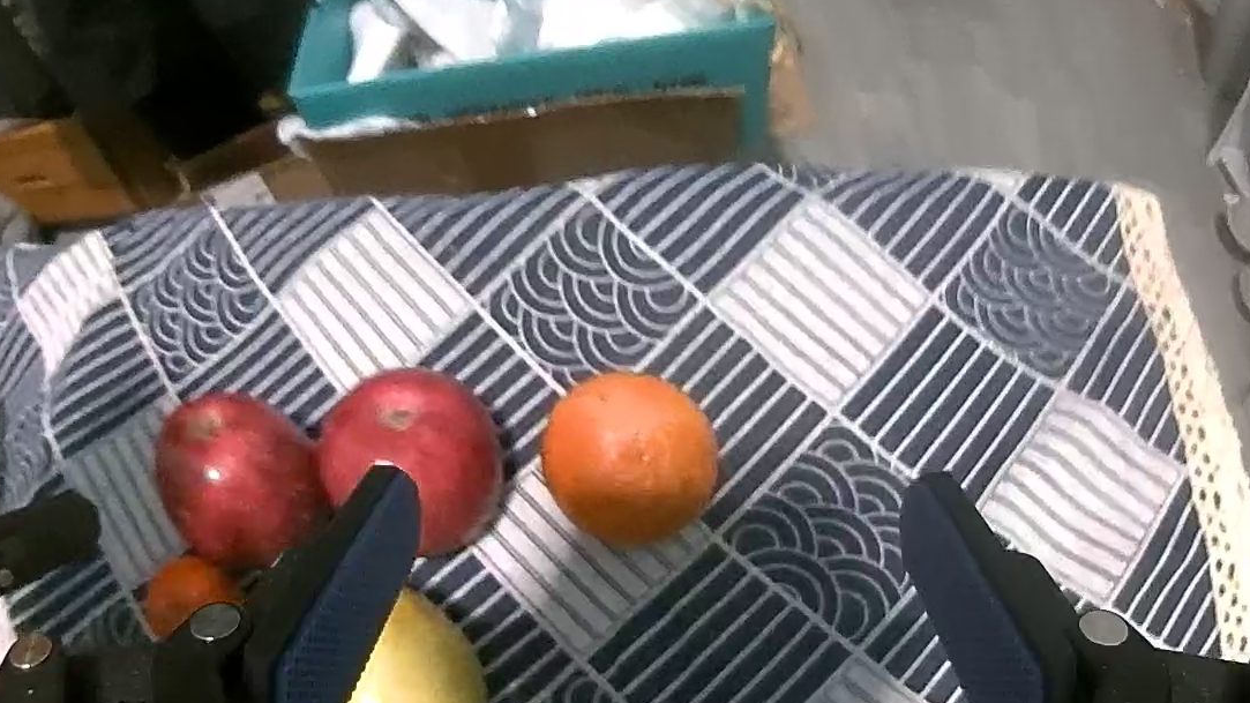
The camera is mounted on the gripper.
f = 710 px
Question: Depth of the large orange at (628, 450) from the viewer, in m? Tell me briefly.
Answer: I'd estimate 0.236 m.

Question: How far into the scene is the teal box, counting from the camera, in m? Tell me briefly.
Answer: Roughly 0.472 m from the viewpoint.

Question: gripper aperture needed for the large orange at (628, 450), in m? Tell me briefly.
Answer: Around 0.062 m across.

